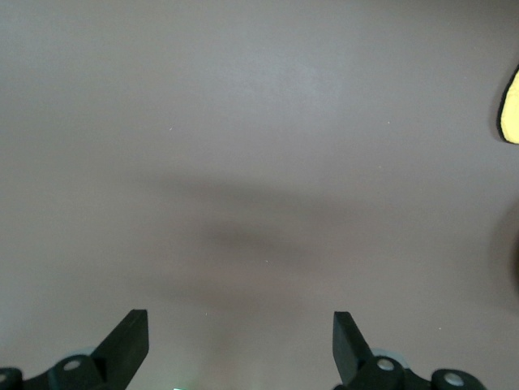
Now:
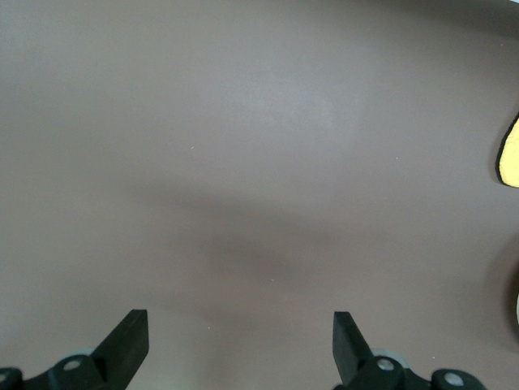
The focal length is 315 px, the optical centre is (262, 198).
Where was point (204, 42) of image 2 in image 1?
[171, 13]
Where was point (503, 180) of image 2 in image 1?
[506, 138]
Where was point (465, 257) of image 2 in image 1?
[468, 222]
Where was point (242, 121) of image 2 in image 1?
[220, 96]
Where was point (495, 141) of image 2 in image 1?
[496, 96]
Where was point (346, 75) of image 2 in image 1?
[328, 36]
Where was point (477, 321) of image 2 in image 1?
[483, 287]
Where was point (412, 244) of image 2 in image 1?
[410, 213]
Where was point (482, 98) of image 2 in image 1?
[479, 49]
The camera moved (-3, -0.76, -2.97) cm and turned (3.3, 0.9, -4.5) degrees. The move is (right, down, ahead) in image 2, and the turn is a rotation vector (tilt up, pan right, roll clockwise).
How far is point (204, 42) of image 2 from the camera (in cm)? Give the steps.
In image 1: (171, 13)
Lens distortion: small
Without the rotation = (171, 13) rotated by (-3.3, -0.9, 4.5) degrees = (182, 29)
Parallax in x = 182 − 204 = -22 px
Pixels from centre = 182 − 262 = -80 px
Depth = (focal length × move right − pixels from centre × move ahead) ÷ parallax = (315 × (-3) − (-80) × (-2.97)) ÷ (-22) = (-945 − 237.6) ÷ (-22) = -1182.6 ÷ (-22) = 53.8 cm
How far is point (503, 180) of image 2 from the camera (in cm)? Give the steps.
In image 1: (506, 138)
Lens distortion: small
Without the rotation = (506, 138) rotated by (-3.3, -0.9, 4.5) degrees = (500, 176)
Parallax in y = 176 − 180 = -4 px, too small to triangulate
Estimated depth ≈ 55.6 cm
